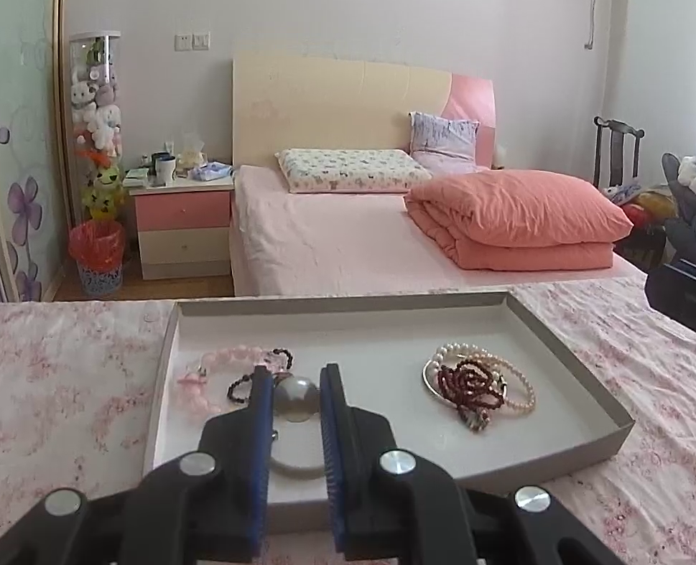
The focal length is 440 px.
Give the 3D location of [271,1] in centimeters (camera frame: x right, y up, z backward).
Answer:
(-34.3, 139.9, -185.5)

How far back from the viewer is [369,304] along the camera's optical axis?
40.6 cm

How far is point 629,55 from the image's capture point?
2.371m

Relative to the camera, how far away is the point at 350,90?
212.0 centimetres

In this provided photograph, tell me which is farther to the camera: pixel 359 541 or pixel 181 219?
pixel 181 219

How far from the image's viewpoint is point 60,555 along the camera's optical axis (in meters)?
0.045

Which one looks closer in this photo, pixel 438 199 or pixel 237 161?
pixel 438 199

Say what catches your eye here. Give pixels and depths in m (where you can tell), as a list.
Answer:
- silver grey ball [297,398]: 0.124 m
- folded orange quilt [514,220]: 1.251 m
- bed [370,242]: 1.428 m
- dark bead bracelet [241,387]
- shallow white tray [572,378]: 0.339 m

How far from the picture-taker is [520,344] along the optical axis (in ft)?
1.331

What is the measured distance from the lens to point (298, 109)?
207.8 cm

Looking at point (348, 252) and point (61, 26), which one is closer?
point (348, 252)

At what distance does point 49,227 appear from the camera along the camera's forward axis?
5.577 ft

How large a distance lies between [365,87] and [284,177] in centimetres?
67.1

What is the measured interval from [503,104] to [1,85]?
263.7 cm

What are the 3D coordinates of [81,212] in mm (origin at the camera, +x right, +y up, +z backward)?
(-1363, 358, -1956)

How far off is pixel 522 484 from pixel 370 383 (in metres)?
0.145

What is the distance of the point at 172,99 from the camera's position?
193.1cm

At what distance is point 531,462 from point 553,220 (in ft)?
3.980
